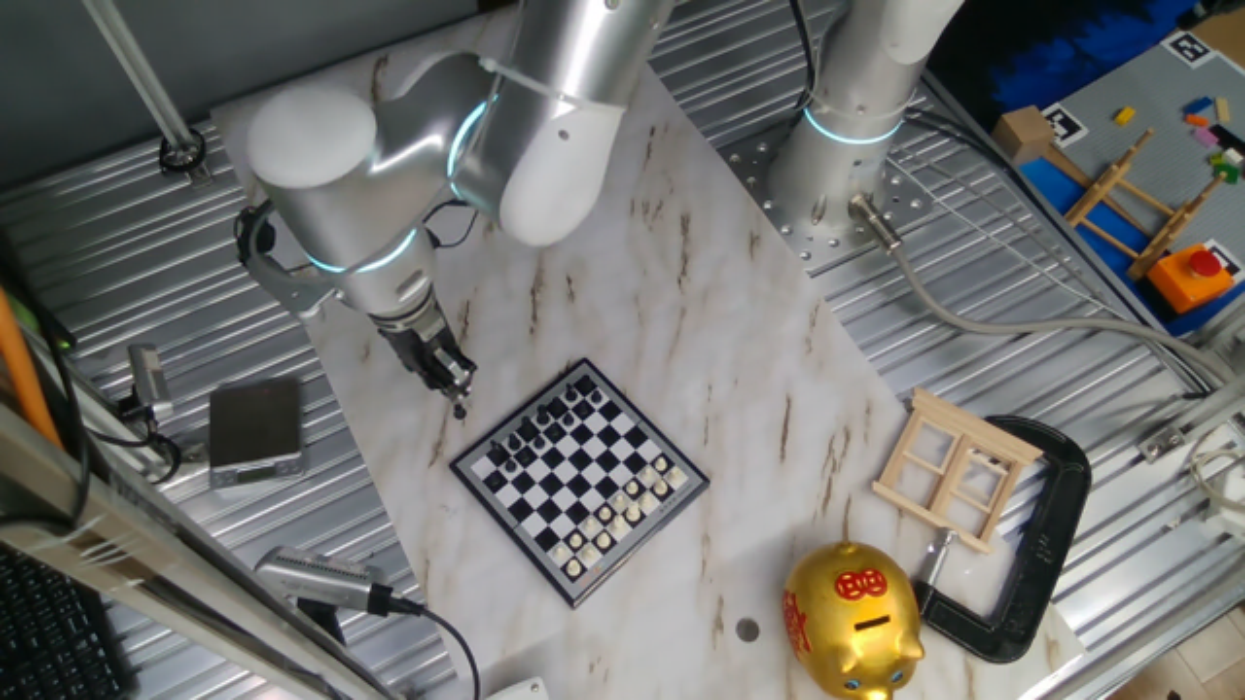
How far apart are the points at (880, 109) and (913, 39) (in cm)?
10.8
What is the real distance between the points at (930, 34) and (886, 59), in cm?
5.0
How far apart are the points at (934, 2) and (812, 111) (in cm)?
21.5
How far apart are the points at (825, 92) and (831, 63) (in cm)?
3.9
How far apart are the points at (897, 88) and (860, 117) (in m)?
0.053
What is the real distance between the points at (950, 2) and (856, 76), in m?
0.121
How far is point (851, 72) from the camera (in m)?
0.994
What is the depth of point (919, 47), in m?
0.955
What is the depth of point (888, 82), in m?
0.992
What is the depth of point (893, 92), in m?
1.009
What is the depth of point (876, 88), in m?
0.999
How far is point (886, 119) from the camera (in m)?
1.050
